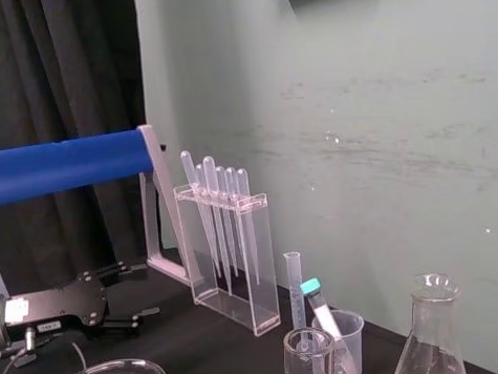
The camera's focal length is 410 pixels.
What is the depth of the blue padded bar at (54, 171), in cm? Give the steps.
Actual size ≈ 6.6 cm
Opposite edges: (50, 143), (57, 190)
Size in pixels = √((57 - 50)² + (190 - 143)²) = 48 px
Distance from the camera = focal length · actual size / size in pixels = 410 · 6.6 / 48 = 56.4 cm
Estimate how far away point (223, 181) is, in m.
0.545
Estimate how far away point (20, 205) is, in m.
1.071
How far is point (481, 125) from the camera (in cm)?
62.3
